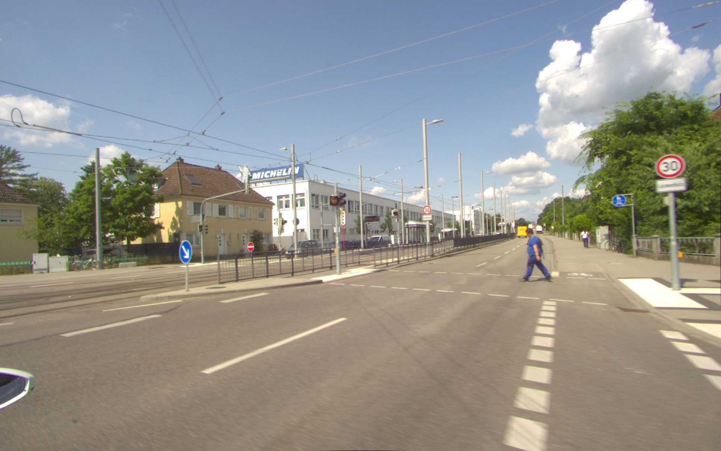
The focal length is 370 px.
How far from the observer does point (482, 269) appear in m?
16.7

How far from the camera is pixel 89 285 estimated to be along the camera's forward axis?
556 inches

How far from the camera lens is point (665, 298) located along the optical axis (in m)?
9.01

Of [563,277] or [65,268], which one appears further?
[65,268]

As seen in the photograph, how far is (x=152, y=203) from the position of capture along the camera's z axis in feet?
98.8

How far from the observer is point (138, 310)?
25.0 ft

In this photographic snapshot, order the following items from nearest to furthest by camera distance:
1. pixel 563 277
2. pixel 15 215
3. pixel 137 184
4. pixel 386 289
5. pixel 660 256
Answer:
pixel 386 289 < pixel 563 277 < pixel 660 256 < pixel 137 184 < pixel 15 215

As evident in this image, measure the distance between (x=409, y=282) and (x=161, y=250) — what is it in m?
28.8

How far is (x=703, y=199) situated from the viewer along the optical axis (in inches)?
600

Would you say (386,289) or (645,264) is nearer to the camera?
(386,289)

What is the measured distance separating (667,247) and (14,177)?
8135 cm

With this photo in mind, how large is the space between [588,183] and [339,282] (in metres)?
21.2

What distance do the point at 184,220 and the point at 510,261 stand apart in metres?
28.6

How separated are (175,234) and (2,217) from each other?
53.4 ft

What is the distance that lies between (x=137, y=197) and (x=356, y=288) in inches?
1031

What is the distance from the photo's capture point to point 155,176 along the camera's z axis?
105ft

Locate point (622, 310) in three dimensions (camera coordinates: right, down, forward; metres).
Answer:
(5.64, 1.61, 7.97)

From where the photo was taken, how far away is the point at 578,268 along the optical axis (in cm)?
1606

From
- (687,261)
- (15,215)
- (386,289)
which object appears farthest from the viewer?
(15,215)

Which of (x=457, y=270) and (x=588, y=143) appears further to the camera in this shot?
(x=588, y=143)

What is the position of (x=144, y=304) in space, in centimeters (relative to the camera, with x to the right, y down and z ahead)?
(-497, 159, 848)

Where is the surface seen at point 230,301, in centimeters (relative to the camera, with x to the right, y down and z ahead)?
(-293, 150, 828)

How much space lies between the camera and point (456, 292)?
10.1 meters
